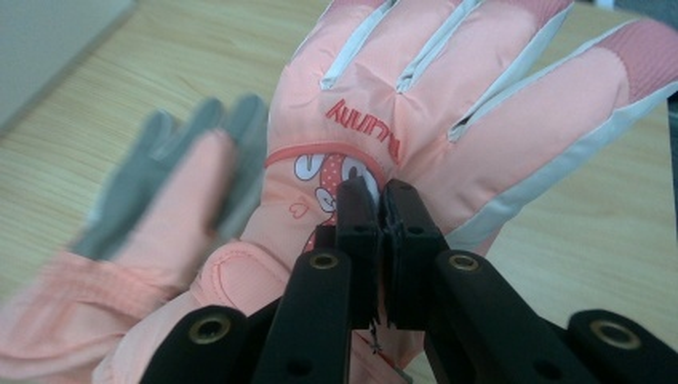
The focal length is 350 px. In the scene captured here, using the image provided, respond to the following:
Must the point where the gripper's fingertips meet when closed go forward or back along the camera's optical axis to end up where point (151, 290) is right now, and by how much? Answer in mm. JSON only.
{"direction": "forward", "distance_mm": 81}

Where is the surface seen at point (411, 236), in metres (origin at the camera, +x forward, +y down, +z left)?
(0.076, 0.009, -0.016)

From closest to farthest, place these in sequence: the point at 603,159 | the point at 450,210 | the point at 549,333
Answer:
the point at 549,333, the point at 450,210, the point at 603,159

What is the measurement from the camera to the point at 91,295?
189mm

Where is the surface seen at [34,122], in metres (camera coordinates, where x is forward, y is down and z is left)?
(0.288, -0.059, 0.254)

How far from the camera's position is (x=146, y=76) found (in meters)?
0.31

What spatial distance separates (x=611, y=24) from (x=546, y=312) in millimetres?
312

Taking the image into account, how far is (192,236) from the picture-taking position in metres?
0.20

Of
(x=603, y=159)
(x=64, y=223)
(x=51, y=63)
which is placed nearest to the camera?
(x=64, y=223)

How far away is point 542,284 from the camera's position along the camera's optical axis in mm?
227

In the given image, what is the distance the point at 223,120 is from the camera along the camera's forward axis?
0.27 metres

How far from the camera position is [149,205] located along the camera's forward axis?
22.2 centimetres

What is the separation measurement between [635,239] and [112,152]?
0.40 metres

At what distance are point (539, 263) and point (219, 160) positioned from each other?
0.726ft

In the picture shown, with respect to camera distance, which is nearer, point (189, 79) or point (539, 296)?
point (539, 296)

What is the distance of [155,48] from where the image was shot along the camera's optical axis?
33.0cm

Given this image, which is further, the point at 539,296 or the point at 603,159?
the point at 603,159

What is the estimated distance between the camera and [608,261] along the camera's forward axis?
23.4cm

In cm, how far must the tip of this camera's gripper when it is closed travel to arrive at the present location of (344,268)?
4.3

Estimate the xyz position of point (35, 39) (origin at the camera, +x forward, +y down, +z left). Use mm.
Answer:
(282, -126, 246)

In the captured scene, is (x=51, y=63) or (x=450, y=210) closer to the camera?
(x=450, y=210)

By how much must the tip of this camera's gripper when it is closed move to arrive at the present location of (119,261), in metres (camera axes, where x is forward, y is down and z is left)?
(0.085, 0.031, 0.134)

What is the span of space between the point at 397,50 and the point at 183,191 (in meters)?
0.15

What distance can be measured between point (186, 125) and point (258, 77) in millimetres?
79

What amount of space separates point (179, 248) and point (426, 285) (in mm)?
165

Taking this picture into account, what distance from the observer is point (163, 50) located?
0.33m

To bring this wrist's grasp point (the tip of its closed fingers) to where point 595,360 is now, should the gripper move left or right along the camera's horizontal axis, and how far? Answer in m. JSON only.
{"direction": "right", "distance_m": 0.030}
